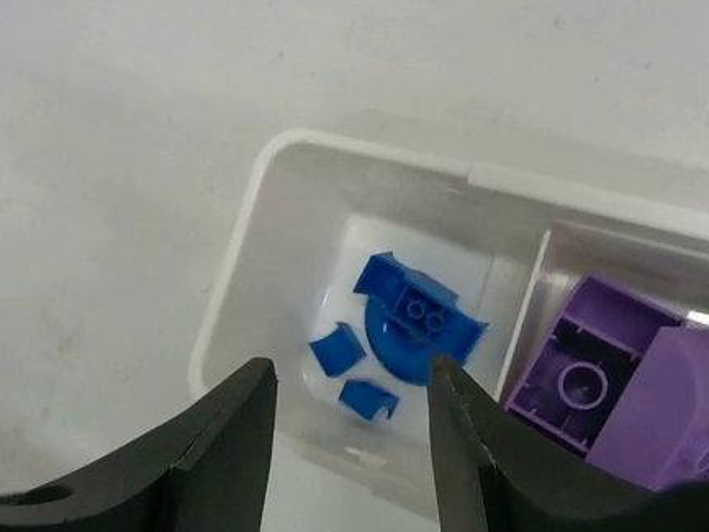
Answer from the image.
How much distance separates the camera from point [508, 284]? About 0.235 m.
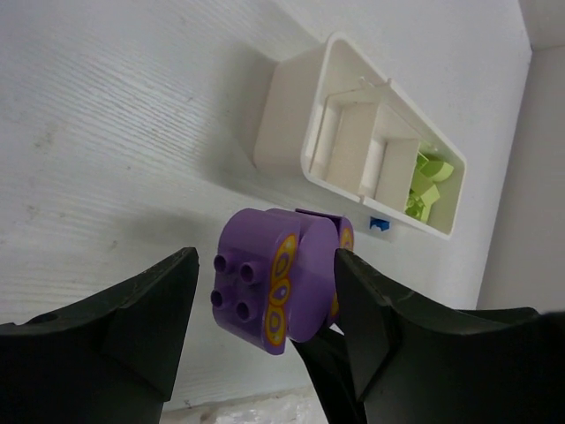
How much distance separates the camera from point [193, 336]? About 0.243 m.
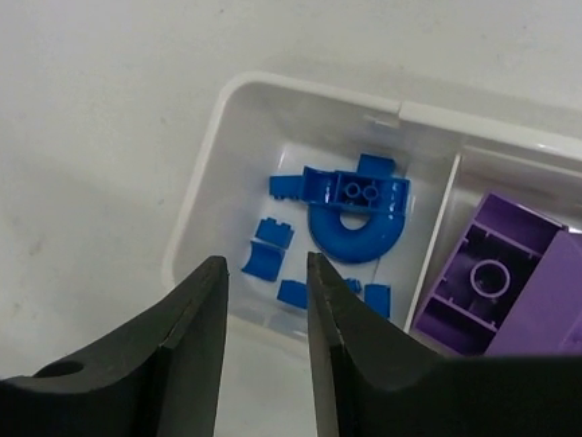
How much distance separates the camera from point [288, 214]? About 0.260 m.
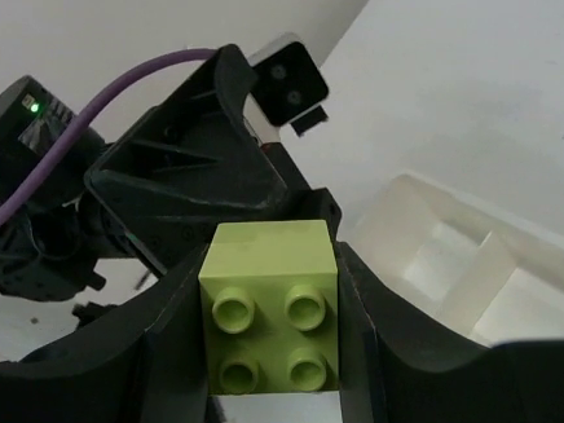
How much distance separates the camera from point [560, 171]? About 0.341 m.
